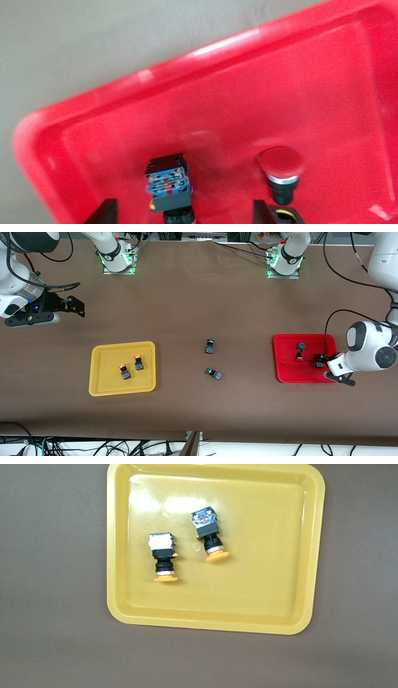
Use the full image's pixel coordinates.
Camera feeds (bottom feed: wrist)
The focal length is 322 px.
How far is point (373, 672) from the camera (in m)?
0.559
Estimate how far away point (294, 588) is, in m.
0.541
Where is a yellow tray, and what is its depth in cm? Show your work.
Location: (216, 620)
Edge pixels: (107, 536), (318, 550)
Apparent span = sqrt((318 - 107)**2 + (550 - 536)**2) = 211 px
Actual span ~ 33.6 cm
Depth = focal length * actual span / apparent span = 322 * 33.6 / 211 = 51.3 cm
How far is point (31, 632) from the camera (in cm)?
55.6
